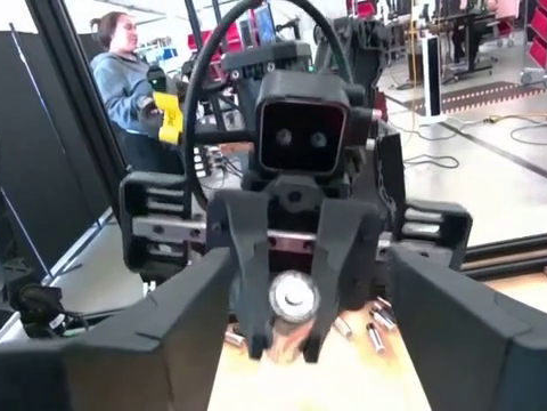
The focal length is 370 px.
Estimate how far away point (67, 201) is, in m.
3.179
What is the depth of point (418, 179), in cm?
309.5
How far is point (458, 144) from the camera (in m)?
3.608
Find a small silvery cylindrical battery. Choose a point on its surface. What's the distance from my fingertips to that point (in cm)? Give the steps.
Where the fingertips would meet: at (310, 266), depth ≈ 10.9 cm
Small silvery cylindrical battery: at (294, 291), depth ≈ 9.7 cm
Forward = object depth - fingertip depth = 9.7 - 10.9 = -1.2 cm
Right of the fingertips ≈ -0.5 cm
Down from the fingertips ≈ 0.5 cm
Straight-line distance = √(forward² + right² + down²) = √((-1.2)² + (-0.5)² + 0.5²) = 1.4 cm
